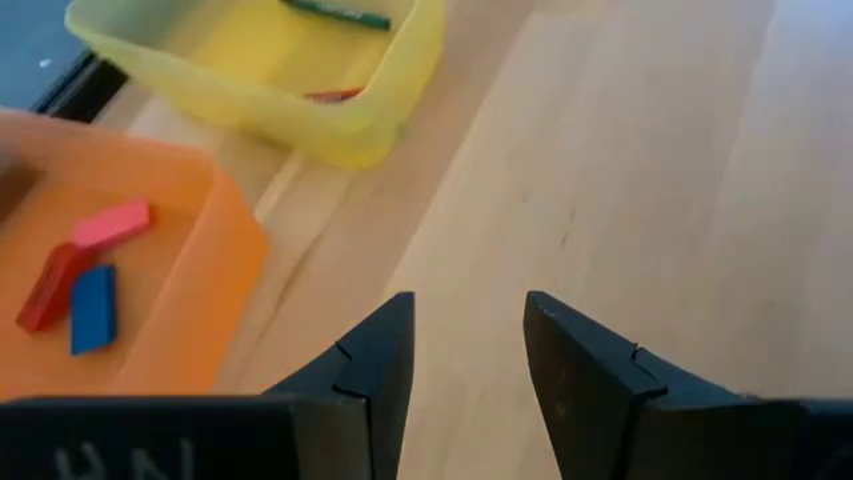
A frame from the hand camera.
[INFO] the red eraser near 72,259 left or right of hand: left
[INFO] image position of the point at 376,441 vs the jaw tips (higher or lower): lower
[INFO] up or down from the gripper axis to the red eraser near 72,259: down
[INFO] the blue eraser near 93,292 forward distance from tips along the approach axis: 4.6 in
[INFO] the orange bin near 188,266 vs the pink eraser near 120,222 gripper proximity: the orange bin
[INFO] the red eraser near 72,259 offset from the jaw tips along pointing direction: 5.1 in
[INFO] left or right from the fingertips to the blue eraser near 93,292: left
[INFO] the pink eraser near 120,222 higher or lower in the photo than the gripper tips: higher
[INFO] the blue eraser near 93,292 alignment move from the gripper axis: 7.8 in left, then 2.0 in down
